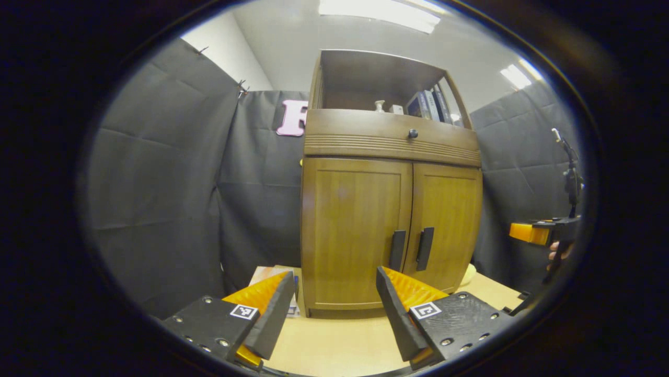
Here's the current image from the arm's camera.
Query: i need the depth for the dark upright handle @ column 397, row 250
Report lengths in m. Answer in JSON.
Result: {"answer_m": 0.376}
Query: Give me the range from the camera to the shoe cabinet @ column 389, row 209. Report lengths in m. Answer in JSON.
Result: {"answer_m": 0.408}
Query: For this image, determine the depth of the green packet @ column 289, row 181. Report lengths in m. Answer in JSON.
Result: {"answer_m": null}
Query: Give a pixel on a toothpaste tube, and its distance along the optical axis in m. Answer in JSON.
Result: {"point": null, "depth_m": null}
Query: i need the depth for the spot at pixel column 286, row 258
Report lengths in m. Answer in JSON.
Result: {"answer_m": 0.971}
